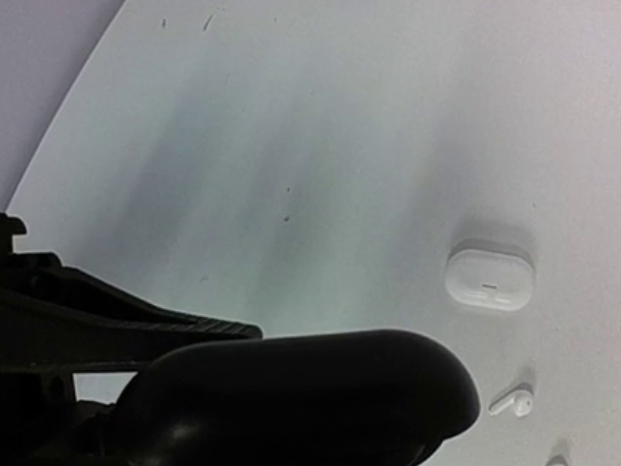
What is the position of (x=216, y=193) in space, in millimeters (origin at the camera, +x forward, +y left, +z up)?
(449, 85, 35)

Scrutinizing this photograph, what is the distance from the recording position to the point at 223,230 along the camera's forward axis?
0.435m

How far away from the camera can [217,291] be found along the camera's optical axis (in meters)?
0.418

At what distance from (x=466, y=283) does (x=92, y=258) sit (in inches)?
13.59

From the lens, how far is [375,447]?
0.251 ft

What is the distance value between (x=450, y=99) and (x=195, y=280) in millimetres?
269

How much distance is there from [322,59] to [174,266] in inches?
9.31

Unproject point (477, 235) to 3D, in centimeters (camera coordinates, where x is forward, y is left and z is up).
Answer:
(37.5, -12.8, -0.2)

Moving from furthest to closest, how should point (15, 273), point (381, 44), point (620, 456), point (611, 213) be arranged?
point (381, 44) → point (611, 213) → point (620, 456) → point (15, 273)

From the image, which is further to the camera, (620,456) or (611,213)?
(611,213)

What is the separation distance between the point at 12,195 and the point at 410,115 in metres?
0.469

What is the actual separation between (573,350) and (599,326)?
0.027m

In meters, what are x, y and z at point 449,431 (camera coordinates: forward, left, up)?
(0.078, -0.023, -0.033)

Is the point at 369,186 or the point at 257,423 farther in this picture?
the point at 369,186

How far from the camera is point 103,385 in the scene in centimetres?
40.7

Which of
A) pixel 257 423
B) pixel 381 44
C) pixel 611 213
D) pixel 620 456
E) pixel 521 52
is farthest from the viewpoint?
pixel 381 44

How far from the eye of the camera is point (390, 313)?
0.374 m

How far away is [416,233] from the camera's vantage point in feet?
1.272

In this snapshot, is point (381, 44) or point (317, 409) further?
point (381, 44)

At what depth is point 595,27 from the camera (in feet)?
1.312

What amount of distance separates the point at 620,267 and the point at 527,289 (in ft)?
0.271

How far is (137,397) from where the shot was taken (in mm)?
75

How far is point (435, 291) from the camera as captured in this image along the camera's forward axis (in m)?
0.371
